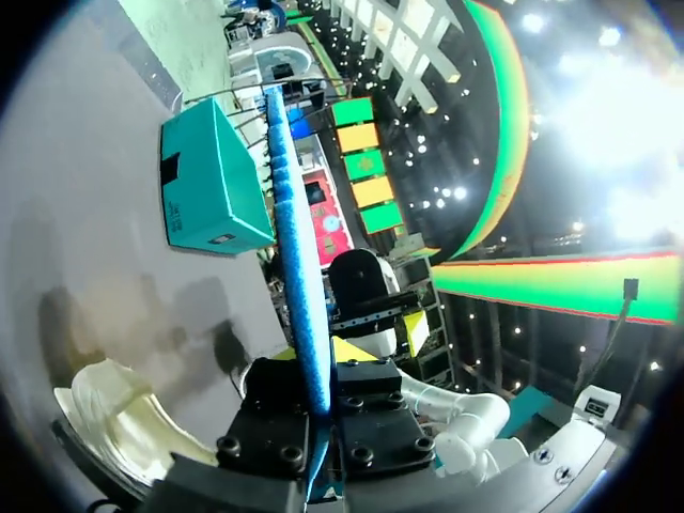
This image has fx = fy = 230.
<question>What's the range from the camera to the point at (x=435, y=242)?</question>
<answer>It's roughly 610.5 cm from the lens.</answer>
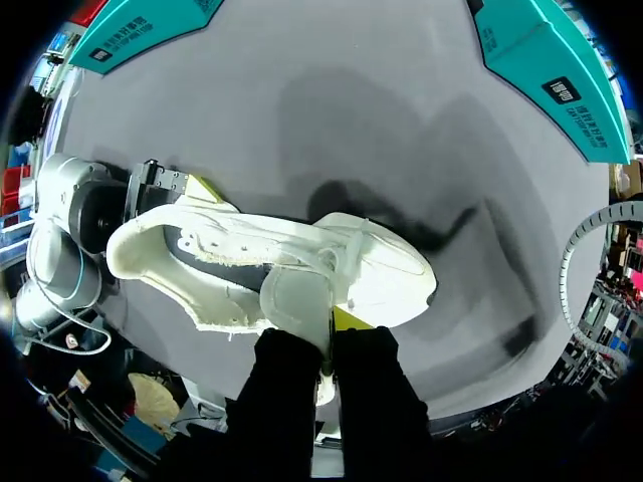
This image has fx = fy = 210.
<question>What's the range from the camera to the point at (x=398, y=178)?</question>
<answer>It's roughly 19.7 cm from the lens.</answer>
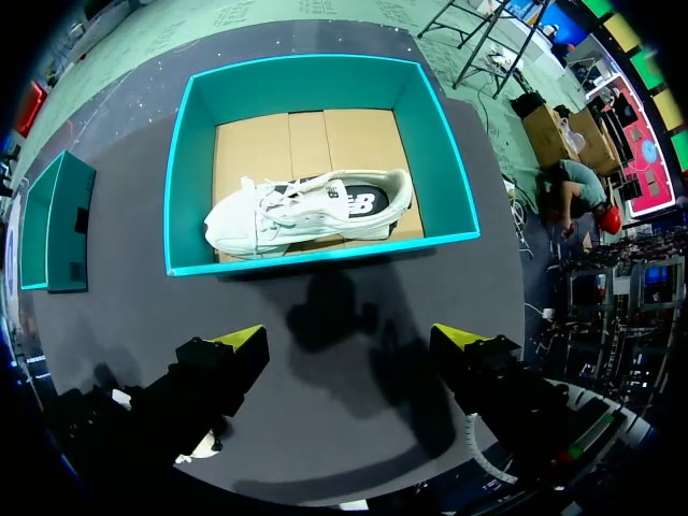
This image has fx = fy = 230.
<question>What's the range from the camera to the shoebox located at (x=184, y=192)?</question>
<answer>It's roughly 22.9 cm from the lens.</answer>
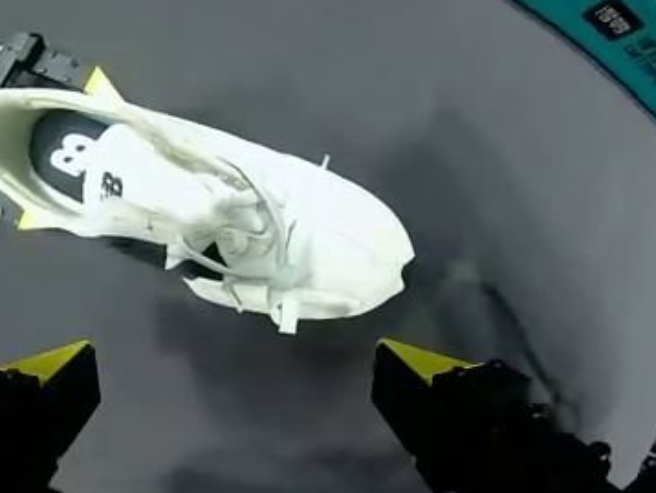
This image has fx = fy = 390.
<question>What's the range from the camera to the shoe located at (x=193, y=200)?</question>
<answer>It's roughly 18.1 cm from the lens.</answer>
